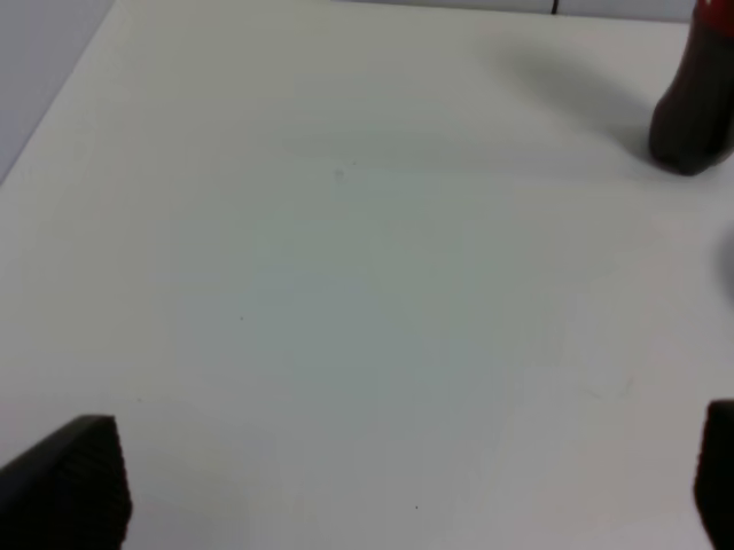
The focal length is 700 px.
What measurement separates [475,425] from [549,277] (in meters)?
0.122

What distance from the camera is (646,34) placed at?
64.1 centimetres

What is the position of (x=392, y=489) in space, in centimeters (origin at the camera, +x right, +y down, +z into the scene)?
(1.4, 11.4, 36.4)

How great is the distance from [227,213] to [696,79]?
1.084 feet

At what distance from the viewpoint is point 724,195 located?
19.96 inches

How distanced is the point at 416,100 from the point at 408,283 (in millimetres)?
197

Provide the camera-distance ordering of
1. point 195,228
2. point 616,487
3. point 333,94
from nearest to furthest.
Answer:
point 616,487
point 195,228
point 333,94

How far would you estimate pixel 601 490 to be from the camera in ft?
1.194

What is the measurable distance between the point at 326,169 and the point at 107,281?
176 millimetres

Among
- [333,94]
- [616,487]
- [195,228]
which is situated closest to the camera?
[616,487]

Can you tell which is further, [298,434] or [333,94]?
[333,94]

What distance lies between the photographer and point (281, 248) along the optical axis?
0.473 meters

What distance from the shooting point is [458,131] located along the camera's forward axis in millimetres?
554

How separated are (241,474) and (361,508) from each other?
6.6 cm

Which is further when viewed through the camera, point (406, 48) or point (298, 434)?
point (406, 48)

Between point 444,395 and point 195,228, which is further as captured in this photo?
point 195,228

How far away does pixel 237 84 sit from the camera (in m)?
0.593

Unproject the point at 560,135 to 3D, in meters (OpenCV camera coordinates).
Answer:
(0.152, -0.106, 0.550)

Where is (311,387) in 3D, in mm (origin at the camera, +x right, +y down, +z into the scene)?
(-32, 68, 402)

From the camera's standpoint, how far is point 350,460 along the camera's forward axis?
37.4cm

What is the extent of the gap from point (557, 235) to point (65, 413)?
32.9cm

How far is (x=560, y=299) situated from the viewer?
0.445m

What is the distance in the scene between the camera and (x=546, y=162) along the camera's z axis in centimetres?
53.0
